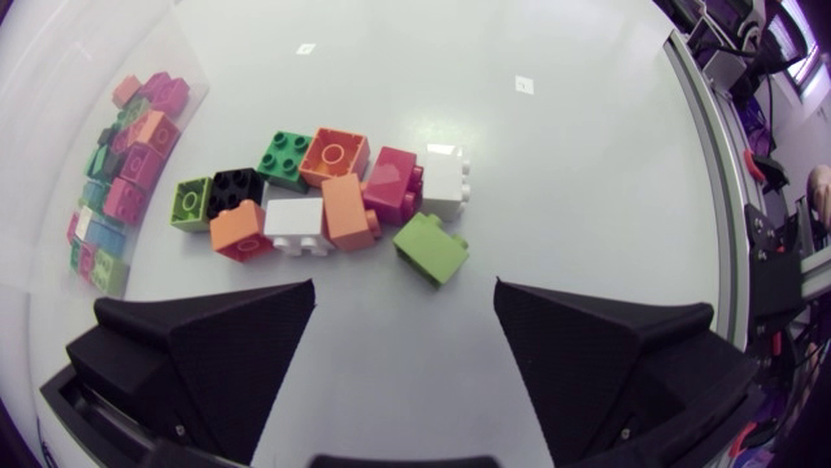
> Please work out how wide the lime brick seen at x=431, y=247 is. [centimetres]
2.2 cm
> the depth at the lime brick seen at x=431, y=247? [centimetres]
13.3 cm
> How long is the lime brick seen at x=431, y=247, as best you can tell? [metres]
0.032 m
